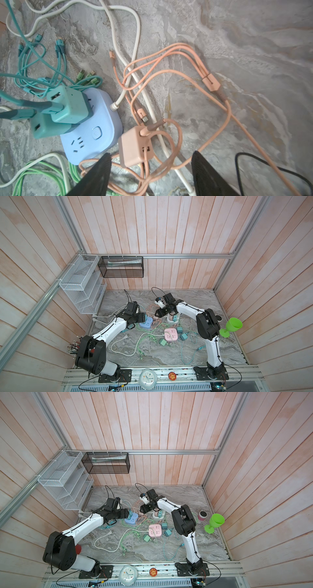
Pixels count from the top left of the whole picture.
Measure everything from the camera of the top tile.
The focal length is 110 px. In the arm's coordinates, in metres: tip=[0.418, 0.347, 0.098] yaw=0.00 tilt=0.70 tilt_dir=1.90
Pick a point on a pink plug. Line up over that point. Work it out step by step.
Pink plug: pixel (133, 147)
Going straight down, the gripper lands at: (161, 141)
Error right in the picture ≈ -0.026 m
Error up in the picture ≈ 0.000 m
Picture right, in the arm's axes = (cos(yaw), sin(yaw)) = (cos(0.00), sin(0.00)) = (1.000, 0.000)
Picture up, in the arm's axes = (-sin(yaw), cos(yaw)) = (0.000, 1.000)
Move = error right × picture right + error up × picture up = -0.026 × (1.000, 0.000) + 0.000 × (0.000, 1.000) = (-0.026, 0.000) m
Target = tip + move = (0.418, 0.347) + (-0.026, 0.000) = (0.392, 0.347) m
Distance to move = √((-0.026)² + 0.000²) = 0.026 m
Already lined up (within 0.02 m)? 0.026 ≥ 0.02, so no
